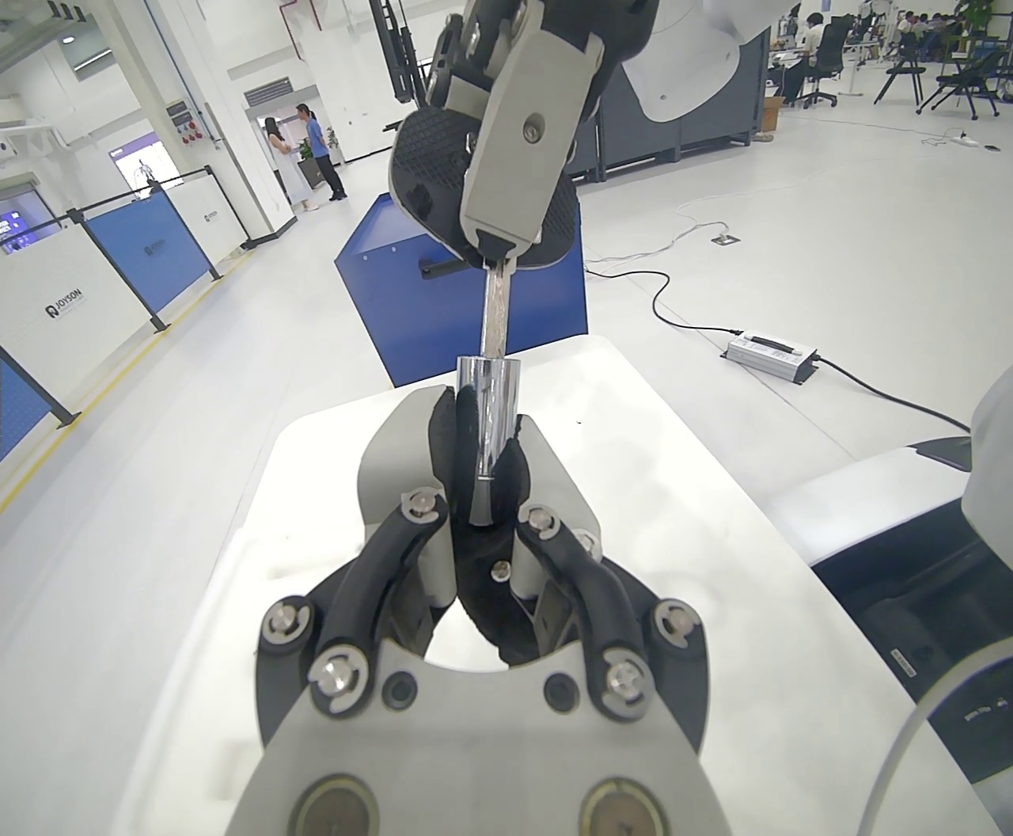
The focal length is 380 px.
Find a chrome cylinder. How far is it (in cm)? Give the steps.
Location: (494, 378)
Edges: (489, 357), (489, 524)
Apparent span = 524 - 357 = 167 px
Real span ≈ 4.8 cm
Depth = focal length · real span / apparent span = 380 · 4.8 / 167 = 10.9 cm
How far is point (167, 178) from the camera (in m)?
4.184
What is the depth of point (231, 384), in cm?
234.1
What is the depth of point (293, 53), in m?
5.128
